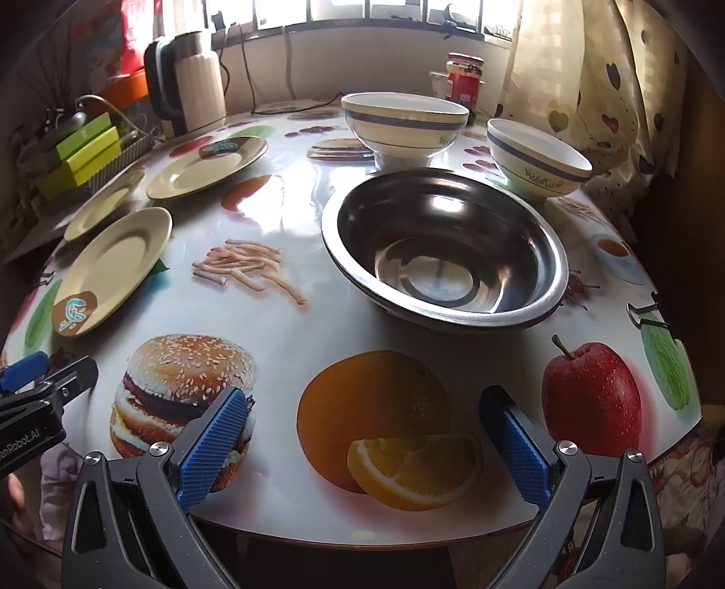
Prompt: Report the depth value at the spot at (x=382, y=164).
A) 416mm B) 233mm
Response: B

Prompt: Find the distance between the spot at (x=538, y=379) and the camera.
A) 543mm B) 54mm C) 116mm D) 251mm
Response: C

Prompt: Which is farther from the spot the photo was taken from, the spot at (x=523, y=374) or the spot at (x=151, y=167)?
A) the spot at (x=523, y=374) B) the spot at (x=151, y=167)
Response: B

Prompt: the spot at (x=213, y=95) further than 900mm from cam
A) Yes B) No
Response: B

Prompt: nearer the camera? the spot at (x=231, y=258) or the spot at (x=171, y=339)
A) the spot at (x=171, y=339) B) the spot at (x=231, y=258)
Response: A

